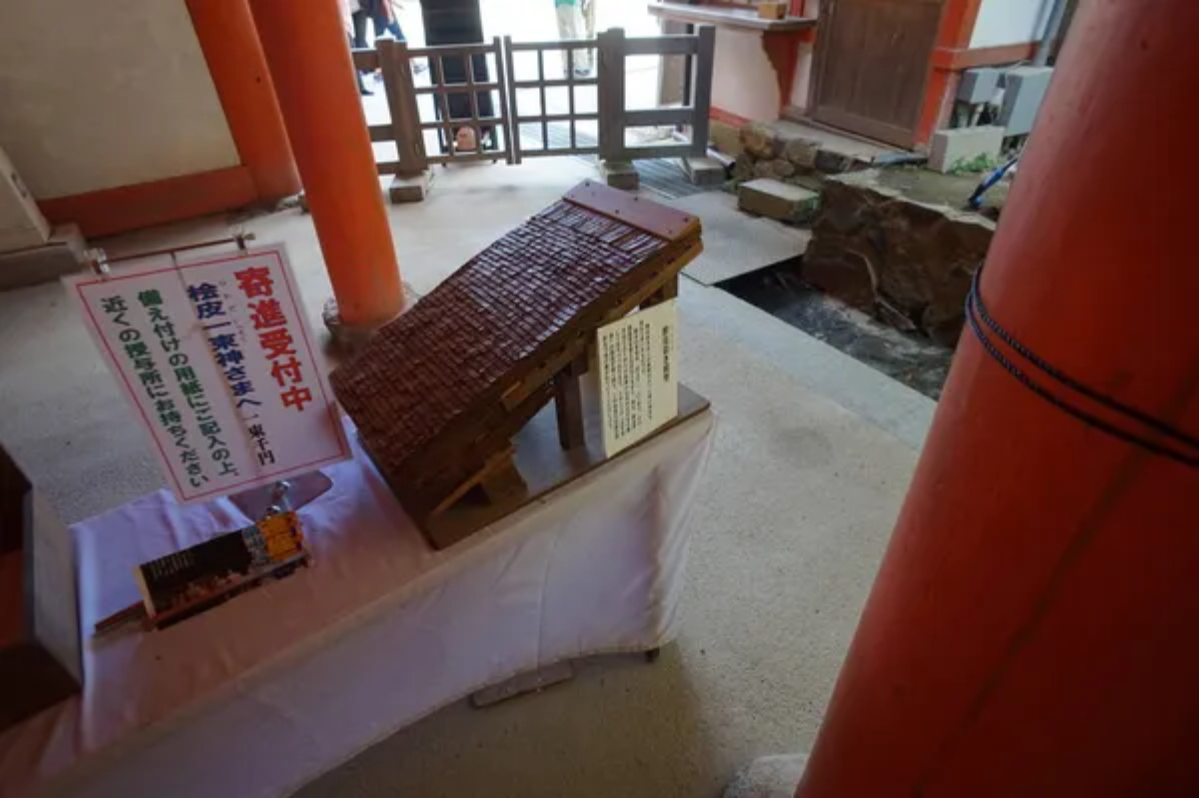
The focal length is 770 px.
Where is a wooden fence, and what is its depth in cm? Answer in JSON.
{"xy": [510, 119], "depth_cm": 466.0}
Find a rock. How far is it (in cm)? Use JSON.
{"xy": [896, 255], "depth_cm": 359.9}
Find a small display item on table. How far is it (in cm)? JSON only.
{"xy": [214, 573], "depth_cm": 116.4}
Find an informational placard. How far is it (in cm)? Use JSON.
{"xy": [216, 367], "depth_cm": 114.4}
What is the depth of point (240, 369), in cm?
116.0
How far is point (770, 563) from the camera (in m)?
2.050
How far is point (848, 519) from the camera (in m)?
2.182
